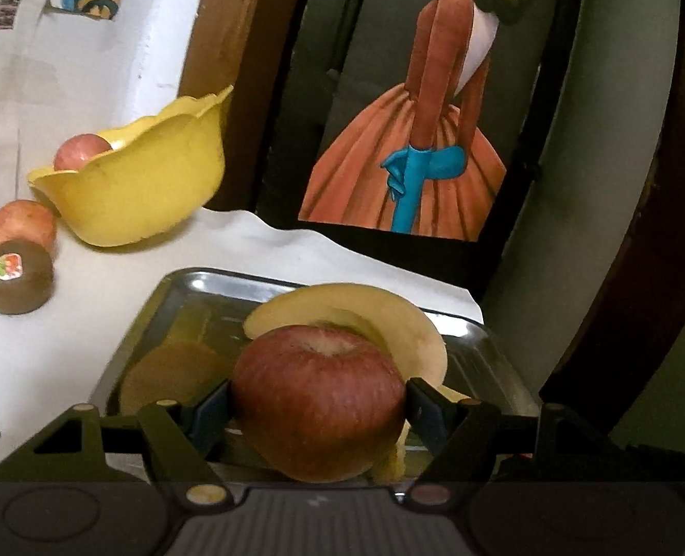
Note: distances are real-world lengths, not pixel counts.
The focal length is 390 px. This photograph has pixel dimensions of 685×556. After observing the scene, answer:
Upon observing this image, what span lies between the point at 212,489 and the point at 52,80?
16.49 inches

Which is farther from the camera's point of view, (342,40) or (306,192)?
(306,192)

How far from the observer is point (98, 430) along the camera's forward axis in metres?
0.073

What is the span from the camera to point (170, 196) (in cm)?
29.1

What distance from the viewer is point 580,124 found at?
3.579 feet

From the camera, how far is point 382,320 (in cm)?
23.0

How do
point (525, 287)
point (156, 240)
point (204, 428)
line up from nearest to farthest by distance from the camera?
point (204, 428), point (156, 240), point (525, 287)

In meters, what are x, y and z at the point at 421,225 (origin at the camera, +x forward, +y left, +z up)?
(0.976, -0.205, 0.137)

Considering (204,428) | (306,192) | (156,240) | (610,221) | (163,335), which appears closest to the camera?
(204,428)

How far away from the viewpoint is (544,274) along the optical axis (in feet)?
3.939

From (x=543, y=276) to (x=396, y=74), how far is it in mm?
865

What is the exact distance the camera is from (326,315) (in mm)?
251

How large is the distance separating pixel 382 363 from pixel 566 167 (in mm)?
1371

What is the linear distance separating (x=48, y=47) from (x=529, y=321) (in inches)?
56.35

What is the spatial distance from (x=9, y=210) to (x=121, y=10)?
0.291 metres

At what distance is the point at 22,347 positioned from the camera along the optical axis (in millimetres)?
183

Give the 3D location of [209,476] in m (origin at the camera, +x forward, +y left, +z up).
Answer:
(0.065, 0.026, -0.039)

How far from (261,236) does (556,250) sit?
109.5cm

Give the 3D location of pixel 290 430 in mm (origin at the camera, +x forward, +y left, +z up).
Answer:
(118, 17, -50)

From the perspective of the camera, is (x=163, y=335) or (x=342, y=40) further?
(x=342, y=40)

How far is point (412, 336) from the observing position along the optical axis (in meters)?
0.215

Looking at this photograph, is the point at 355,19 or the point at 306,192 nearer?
the point at 355,19

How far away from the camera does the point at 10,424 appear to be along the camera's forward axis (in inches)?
5.32
